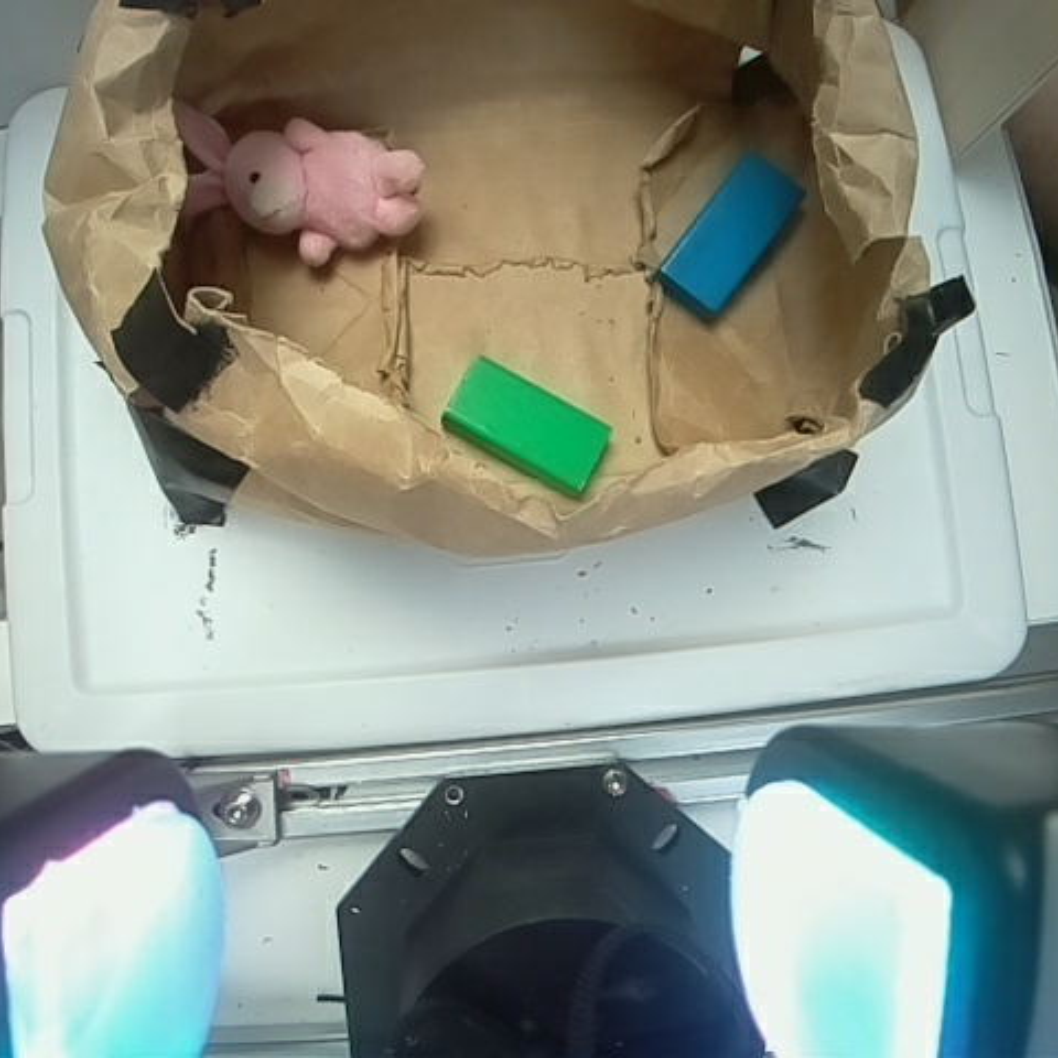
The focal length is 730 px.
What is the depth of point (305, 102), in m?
0.30
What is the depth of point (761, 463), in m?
0.18
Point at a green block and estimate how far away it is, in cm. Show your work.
Position in the image: (530, 426)
Opposite edges: (458, 388), (598, 467)
Apparent size = sqrt((598 - 458)^2 + (467 - 388)^2) = 161 px
Actual size ≈ 6.2 cm
Distance from the camera = focal length * actual size / apparent size = 730 * 6.2 / 161 = 28.1 cm
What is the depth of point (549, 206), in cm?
30.3
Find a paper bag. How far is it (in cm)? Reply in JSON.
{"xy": [113, 223], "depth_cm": 18.9}
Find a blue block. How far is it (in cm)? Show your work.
Position in the image: (732, 236)
Opposite edges: (681, 303), (781, 171)
Apparent size = sqrt((781 - 681)^2 + (303 - 171)^2) = 166 px
Actual size ≈ 6.6 cm
Distance from the camera = focal length * actual size / apparent size = 730 * 6.6 / 166 = 29.0 cm
